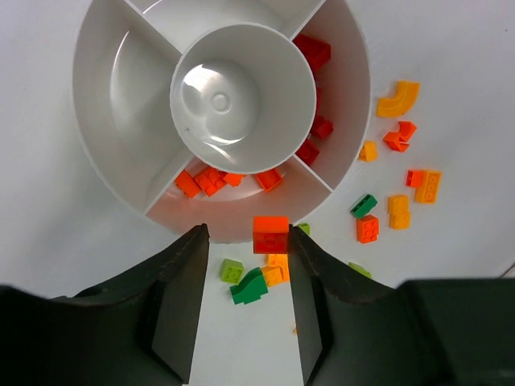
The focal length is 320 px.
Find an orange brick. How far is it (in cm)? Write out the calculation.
Position in the image: (367, 227)
Edges: (367, 215), (367, 242)
Apparent size = 242 - 215 = 27 px
Real size ≈ 2.5 cm
Depth = focal length * real size / apparent size = 320 * 2.5 / 27 = 29.6 cm
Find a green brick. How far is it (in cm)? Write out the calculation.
Position in the image: (231, 271)
Edges: (228, 282), (234, 260)
Apparent size = sqrt((234 - 228)^2 + (282 - 260)^2) = 23 px
Real size ≈ 2.0 cm
Depth = focal length * real size / apparent size = 320 * 2.0 / 23 = 27.8 cm
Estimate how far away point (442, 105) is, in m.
0.290
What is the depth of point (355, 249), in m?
0.308
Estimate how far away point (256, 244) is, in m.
0.150
